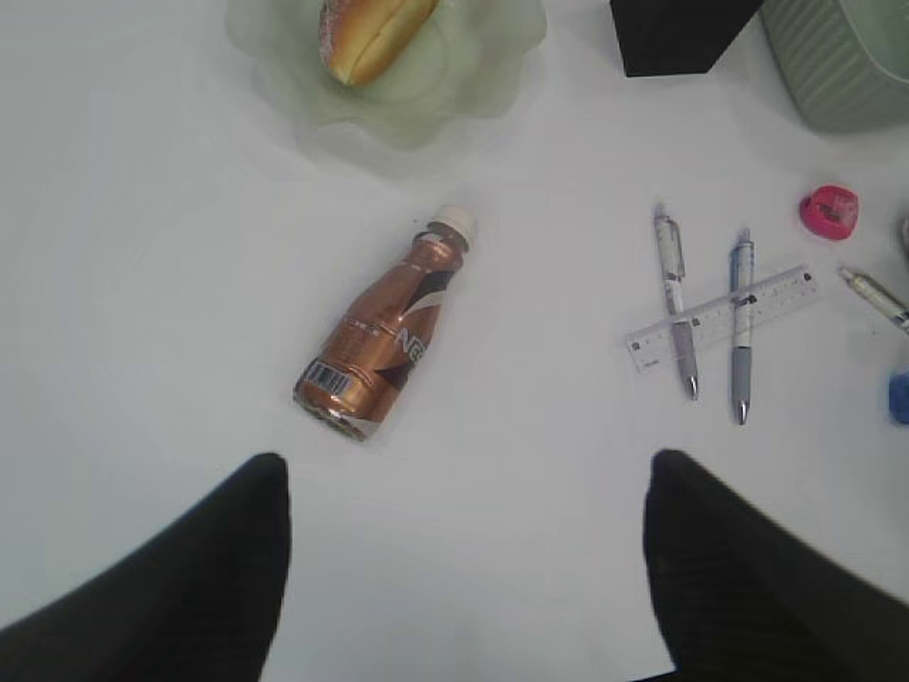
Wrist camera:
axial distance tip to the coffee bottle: 28.5 centimeters
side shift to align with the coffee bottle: Left by 4.6 centimeters
